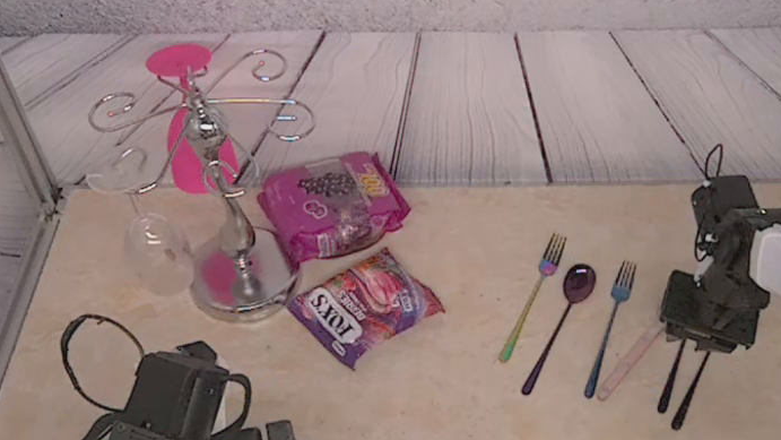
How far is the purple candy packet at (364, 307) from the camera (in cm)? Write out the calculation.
Edge pixels: (315, 337), (412, 277)
Physical span ≈ 14.3 cm
Span in pixels = sqrt((412 - 315)^2 + (337 - 277)^2) = 114 px
Focal length ≈ 850 px
Depth = focal length * physical span / span in pixels = 850 * 14.3 / 114 = 106.6 cm
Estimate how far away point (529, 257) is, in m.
1.149
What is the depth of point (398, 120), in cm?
118.3
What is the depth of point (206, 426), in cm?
62.7
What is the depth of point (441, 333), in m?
1.083
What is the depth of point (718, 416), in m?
1.010
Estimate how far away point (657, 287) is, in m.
1.116
